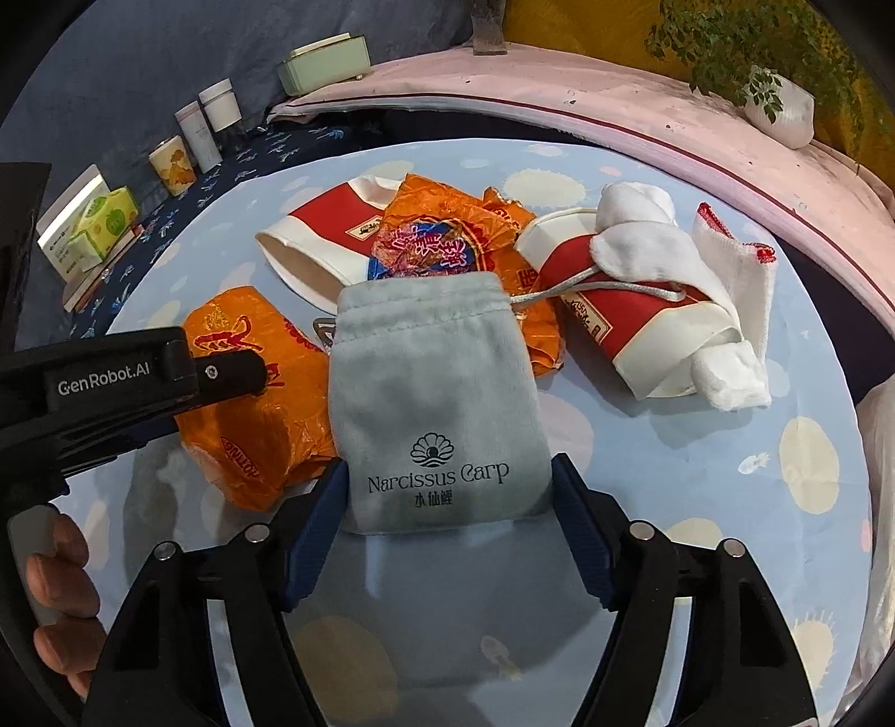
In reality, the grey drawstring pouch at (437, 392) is 7.2 cm wide.
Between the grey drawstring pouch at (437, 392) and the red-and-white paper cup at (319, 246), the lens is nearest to the grey drawstring pouch.
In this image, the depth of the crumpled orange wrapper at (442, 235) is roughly 15.4 cm.
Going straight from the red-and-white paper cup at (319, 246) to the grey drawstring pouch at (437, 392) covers 10.1 cm.
